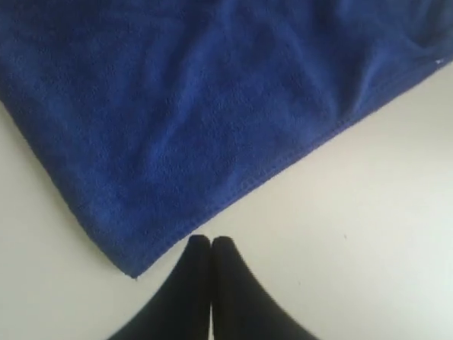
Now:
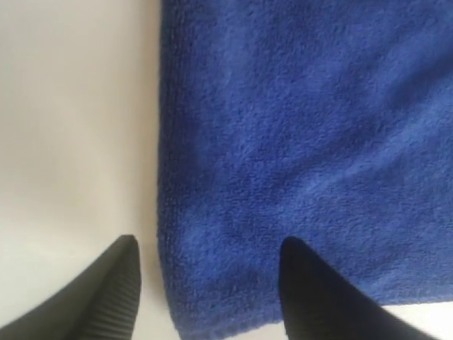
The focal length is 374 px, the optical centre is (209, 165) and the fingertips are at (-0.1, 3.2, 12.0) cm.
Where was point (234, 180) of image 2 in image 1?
[109, 174]
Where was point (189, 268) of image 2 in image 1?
[110, 235]
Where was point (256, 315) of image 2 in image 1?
[167, 239]
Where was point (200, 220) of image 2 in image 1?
[102, 207]
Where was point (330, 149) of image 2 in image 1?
[150, 128]
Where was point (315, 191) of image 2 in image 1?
[159, 154]
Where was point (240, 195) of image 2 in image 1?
[118, 181]
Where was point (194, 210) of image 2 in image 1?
[94, 203]
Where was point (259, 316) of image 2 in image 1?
[169, 239]
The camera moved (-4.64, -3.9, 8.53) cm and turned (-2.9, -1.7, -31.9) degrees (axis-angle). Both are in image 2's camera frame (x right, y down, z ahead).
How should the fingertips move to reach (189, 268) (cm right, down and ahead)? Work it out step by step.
Same point in image 1: (110, 235)
Lens distortion: small
Corrected for the turn = (110, 235) rotated by (2.9, 1.7, 31.9) degrees = (105, 157)
Disparity in y = 157 - 268 = -111 px
Pixels from centre = 157 - 165 = -8 px
Depth = (focal length * move down - pixels from centre * move ahead) / disparity = (374 * (-3.9) - (-8) * 8.53) / (-111) = (-1458.6 - (-68.24)) / (-111) = -1390.36 / (-111) = 12.5 cm
Right of the camera = (x - centre x) * depth / focal length = (189 - 209) * 12.5 / 374 = -0.7 cm
Down from the camera = (y - centre y) * depth / focal length = (268 - 165) * 12.5 / 374 = 3.4 cm
From the fingertips = (right, down, depth) - fingertips = (-0.7, 3.4, 12.5) - (-0.1, 3.2, 12.0) = (-0.6, 0.2, 0.5) cm
If I closed now, would that point be between the fingertips? yes
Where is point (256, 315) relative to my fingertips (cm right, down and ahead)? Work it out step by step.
Same point in image 1: (167, 239)
Lens distortion: small
Corrected for the turn = (167, 239) rotated by (2.9, 1.7, 31.9) degrees = (151, 190)
Disparity in y = 190 - 315 = -125 px
Pixels from centre = 190 - 165 = 25 px
Depth = (focal length * move down - pixels from centre * move ahead) / disparity = (374 * (-3.9) - 25 * 8.53) / (-125) = (-1458.6 - 213.25) / (-125) = -1671.85 / (-125) = 13.4 cm
Right of the camera = (x - centre x) * depth / focal length = (256 - 209) * 13.4 / 374 = 1.7 cm
Down from the camera = (y - centre y) * depth / focal length = (315 - 165) * 13.4 / 374 = 5.4 cm
From the fingertips = (right, down, depth) - fingertips = (1.7, 5.4, 13.4) - (-0.1, 3.2, 12.0) = (1.8, 2.2, 1.4) cm
If I closed now, would that point be between the fingertips? no
